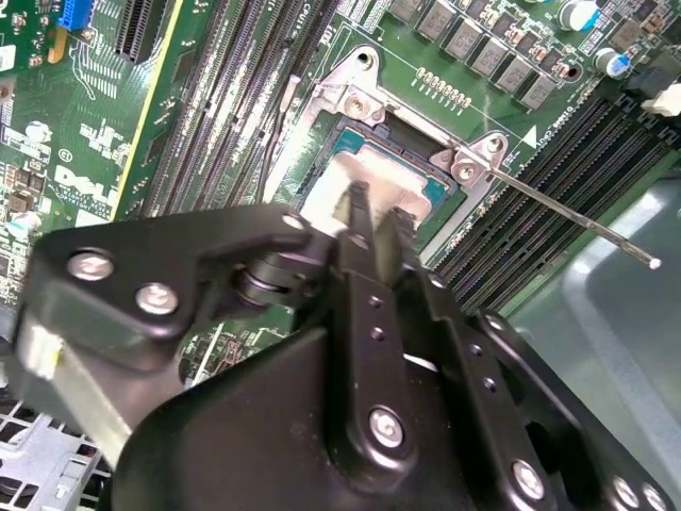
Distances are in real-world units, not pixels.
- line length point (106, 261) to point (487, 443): 7.0 cm
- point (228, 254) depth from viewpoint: 9.0 cm
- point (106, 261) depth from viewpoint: 6.9 cm
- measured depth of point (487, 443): 7.0 cm
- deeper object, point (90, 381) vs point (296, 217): Point (296, 217)
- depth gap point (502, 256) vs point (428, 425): 10.3 cm
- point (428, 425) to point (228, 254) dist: 5.2 cm
